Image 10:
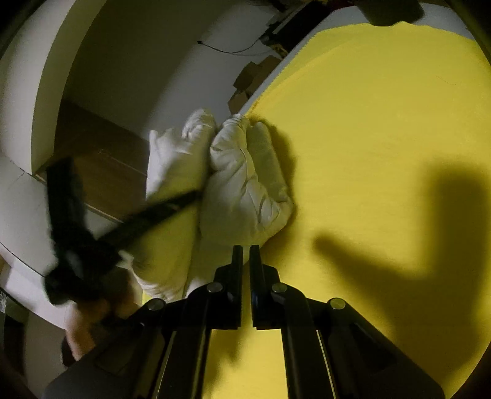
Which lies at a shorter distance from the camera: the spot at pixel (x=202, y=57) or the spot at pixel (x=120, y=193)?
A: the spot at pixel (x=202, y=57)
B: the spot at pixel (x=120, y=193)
B
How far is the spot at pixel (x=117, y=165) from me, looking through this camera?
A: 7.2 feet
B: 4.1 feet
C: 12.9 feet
B
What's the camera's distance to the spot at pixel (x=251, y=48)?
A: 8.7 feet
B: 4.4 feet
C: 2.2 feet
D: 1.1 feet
B
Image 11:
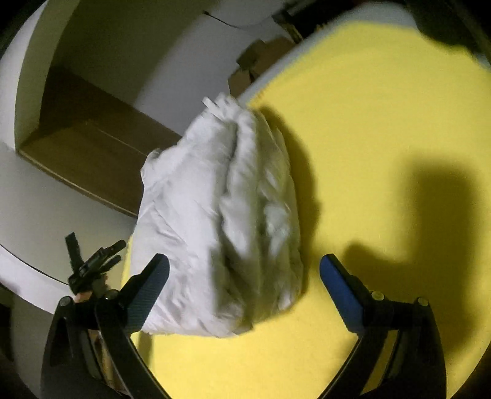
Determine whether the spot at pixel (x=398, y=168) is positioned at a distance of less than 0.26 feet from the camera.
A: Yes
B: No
B
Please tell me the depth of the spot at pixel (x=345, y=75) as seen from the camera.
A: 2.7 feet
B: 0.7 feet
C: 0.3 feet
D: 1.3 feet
B
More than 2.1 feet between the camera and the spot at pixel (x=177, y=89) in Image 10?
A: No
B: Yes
B
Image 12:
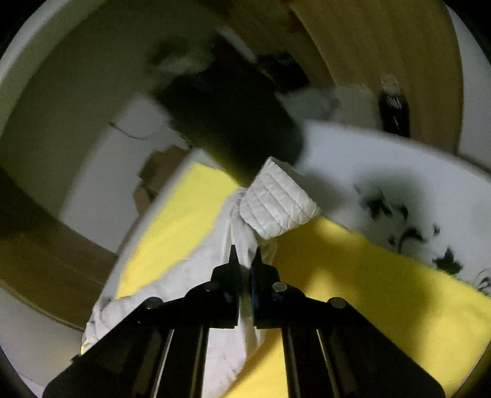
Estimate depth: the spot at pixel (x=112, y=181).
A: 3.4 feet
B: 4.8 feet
B
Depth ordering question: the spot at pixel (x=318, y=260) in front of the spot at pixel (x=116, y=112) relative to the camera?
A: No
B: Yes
B
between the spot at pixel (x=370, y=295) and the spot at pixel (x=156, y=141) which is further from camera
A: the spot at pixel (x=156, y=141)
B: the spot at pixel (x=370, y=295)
A
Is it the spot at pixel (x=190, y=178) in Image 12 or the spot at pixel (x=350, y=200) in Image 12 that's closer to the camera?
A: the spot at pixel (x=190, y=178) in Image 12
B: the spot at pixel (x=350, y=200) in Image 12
B
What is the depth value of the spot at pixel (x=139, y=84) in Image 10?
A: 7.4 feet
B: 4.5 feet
B
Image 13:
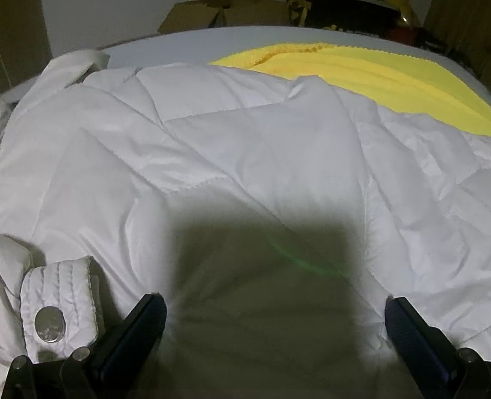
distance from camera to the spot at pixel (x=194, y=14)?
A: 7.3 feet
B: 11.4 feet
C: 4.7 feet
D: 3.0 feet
D
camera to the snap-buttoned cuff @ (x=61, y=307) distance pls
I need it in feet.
0.3 feet
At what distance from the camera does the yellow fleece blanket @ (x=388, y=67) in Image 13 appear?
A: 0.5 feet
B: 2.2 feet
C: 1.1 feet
C
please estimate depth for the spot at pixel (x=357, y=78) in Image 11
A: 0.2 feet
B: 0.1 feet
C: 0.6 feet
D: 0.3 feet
C
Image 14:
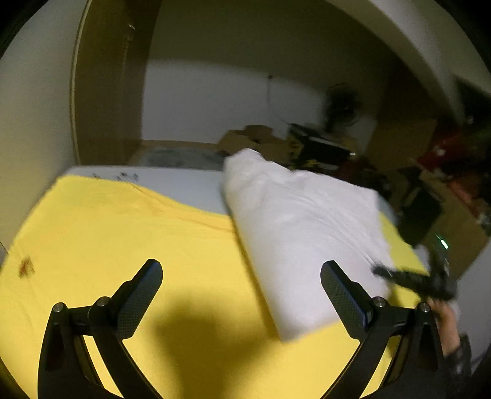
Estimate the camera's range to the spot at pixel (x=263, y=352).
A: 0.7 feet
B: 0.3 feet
A
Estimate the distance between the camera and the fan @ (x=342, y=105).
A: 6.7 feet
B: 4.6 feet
B
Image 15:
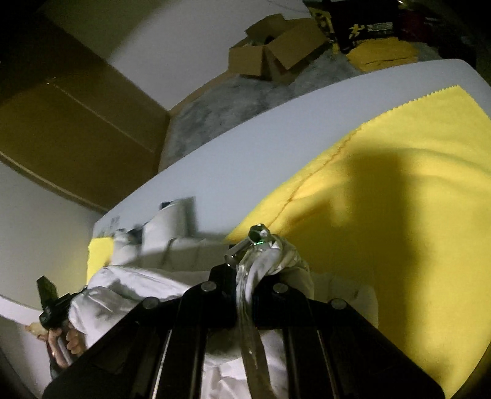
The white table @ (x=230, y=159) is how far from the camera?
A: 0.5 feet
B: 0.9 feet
B
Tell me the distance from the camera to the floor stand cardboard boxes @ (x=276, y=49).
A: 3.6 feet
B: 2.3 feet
B
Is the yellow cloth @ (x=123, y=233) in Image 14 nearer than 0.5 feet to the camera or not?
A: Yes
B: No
B
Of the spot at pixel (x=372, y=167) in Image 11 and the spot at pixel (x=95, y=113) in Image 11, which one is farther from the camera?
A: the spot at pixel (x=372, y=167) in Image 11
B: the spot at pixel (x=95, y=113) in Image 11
B
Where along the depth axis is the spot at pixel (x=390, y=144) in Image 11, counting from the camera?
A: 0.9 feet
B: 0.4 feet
B
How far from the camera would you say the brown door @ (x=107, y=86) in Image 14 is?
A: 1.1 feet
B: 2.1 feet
B
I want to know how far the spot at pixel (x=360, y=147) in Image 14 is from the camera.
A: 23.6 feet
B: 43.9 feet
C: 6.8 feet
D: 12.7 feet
C
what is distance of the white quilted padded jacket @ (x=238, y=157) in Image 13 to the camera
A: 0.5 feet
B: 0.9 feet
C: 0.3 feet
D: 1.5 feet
A
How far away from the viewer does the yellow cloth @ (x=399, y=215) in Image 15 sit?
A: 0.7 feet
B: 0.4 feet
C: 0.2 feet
B
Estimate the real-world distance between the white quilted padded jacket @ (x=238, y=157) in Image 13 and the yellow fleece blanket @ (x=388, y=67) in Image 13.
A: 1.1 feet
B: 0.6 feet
A
